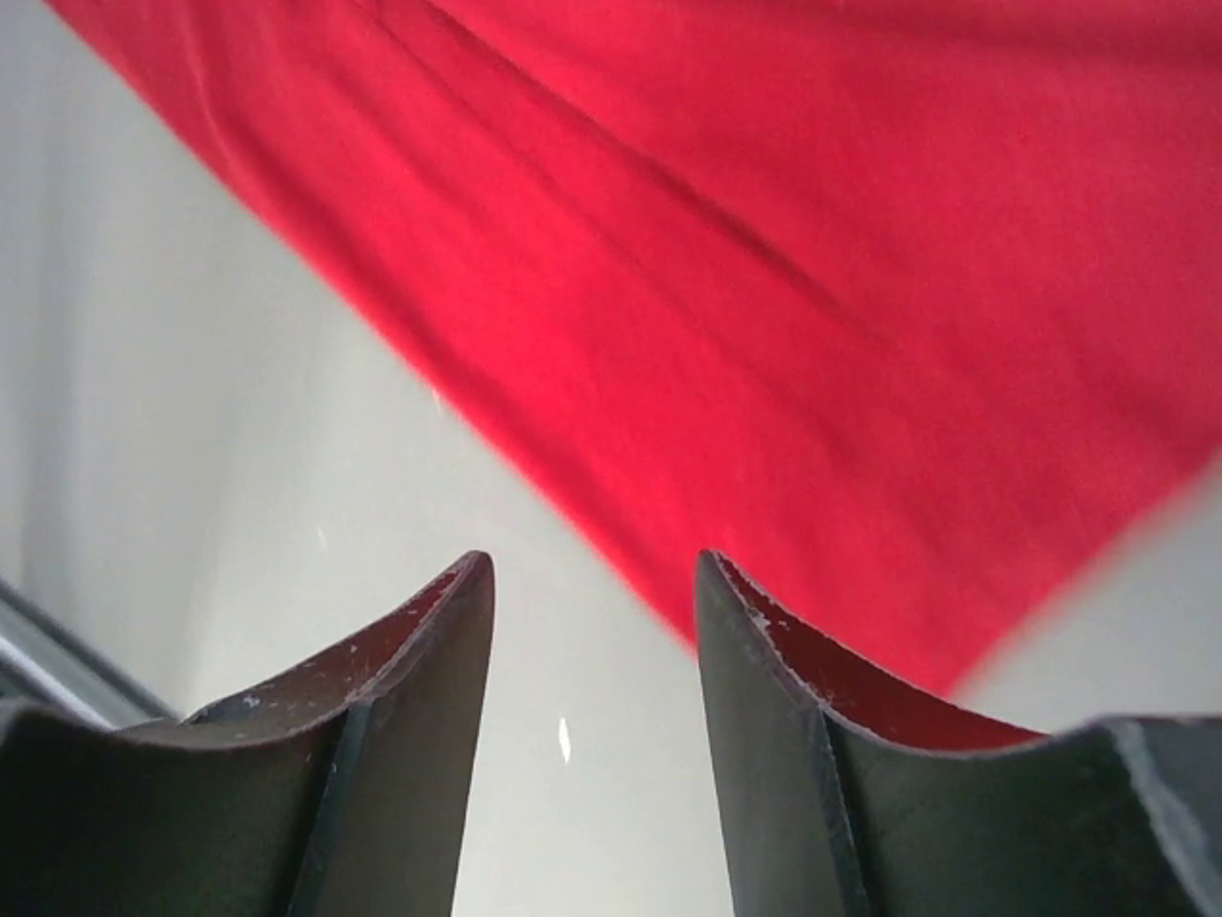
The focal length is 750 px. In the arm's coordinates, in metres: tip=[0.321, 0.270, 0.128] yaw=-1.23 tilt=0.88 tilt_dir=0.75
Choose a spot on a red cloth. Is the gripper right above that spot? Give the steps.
Red cloth: pixel (829, 291)
Where the gripper would land: (740, 502)
Error right in the image ≈ 0.027 m
Error up in the image ≈ 0.067 m
Image right, in the arm's axes = (cos(yaw), sin(yaw)) = (cos(-1.23), sin(-1.23)) = (0.334, -0.942)
Image up, in the arm's axes = (-sin(yaw), cos(yaw)) = (0.942, 0.334)
Move = error right × image right + error up × image up = 0.027 × (0.334, -0.942) + 0.067 × (0.942, 0.334) = (0.072, -0.003) m
Goal = tip + move = (0.321, 0.270) + (0.072, -0.003) = (0.393, 0.267) m
Length of the move = √(0.072² + (-0.003)²) = 0.072 m
Lined up (within 0.02 m)? 0.072 ≥ 0.02, so no
